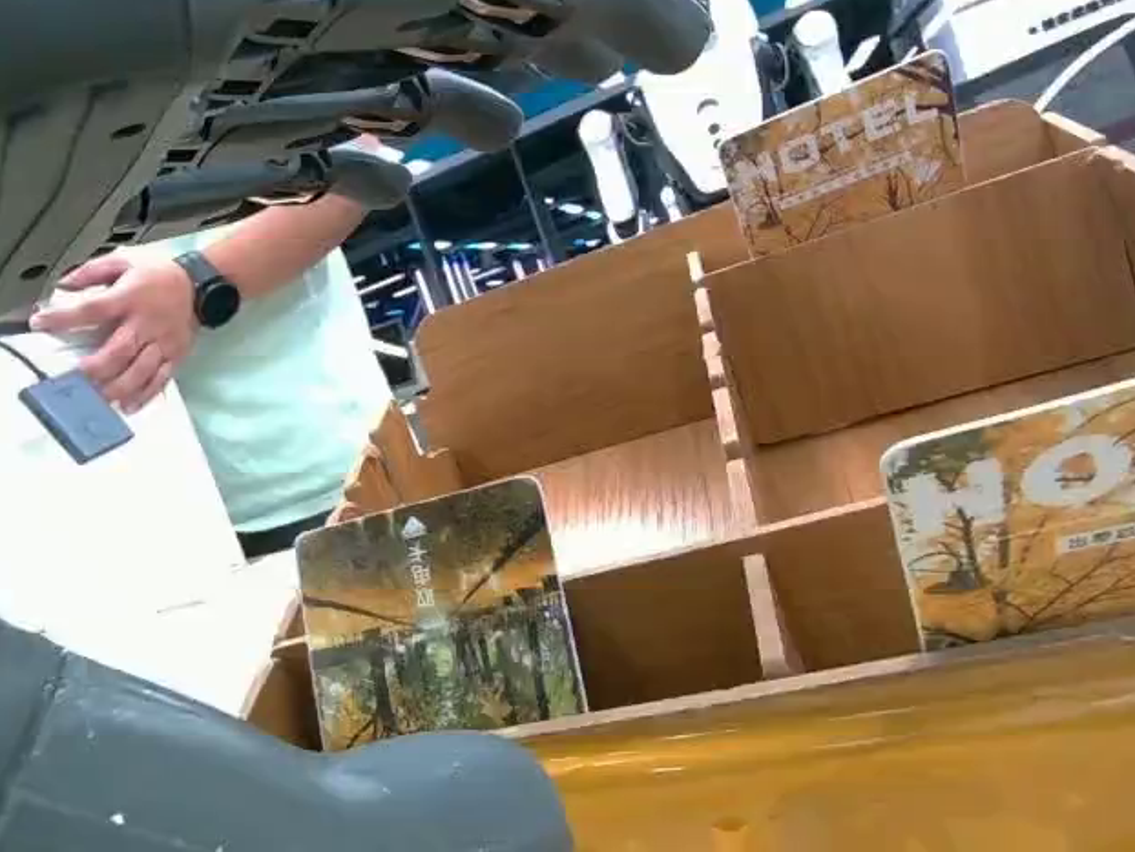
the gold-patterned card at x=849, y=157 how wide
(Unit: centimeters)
3.2 cm
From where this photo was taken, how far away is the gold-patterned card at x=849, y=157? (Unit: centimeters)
19.1 cm
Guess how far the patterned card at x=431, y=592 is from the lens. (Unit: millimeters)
146 mm
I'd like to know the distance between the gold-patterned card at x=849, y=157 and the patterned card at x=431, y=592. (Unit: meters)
0.144 m
